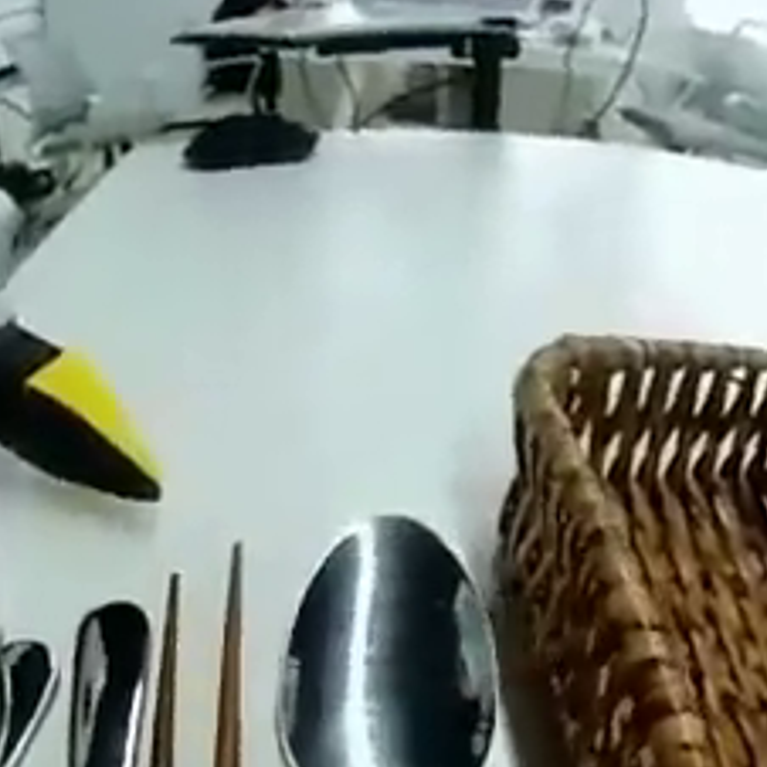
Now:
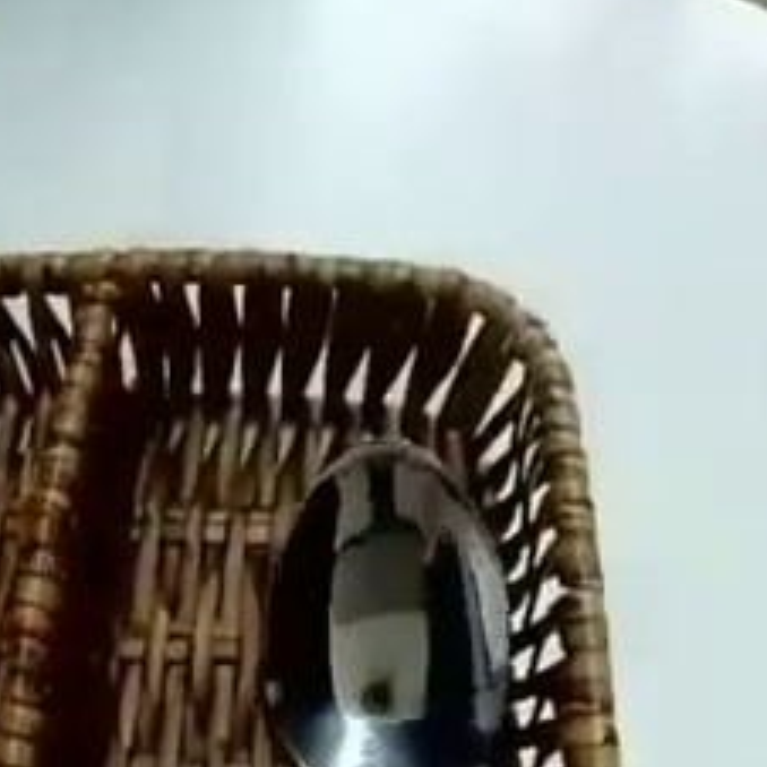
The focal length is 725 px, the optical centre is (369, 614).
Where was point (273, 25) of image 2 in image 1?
[672, 255]
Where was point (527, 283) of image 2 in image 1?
out of view
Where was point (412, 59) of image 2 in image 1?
out of view
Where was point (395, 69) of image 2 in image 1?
out of view
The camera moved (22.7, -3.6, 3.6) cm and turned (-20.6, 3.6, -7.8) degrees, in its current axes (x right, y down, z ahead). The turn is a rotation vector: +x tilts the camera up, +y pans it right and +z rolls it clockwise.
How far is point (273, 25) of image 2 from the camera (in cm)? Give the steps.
Same point in image 1: (672, 255)
Lens distortion: too large to triangulate
Depth ≈ 23.3 cm
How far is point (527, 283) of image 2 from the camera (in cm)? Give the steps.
Same point in image 1: out of view, so can't triangulate
Depth ≈ 18.8 cm
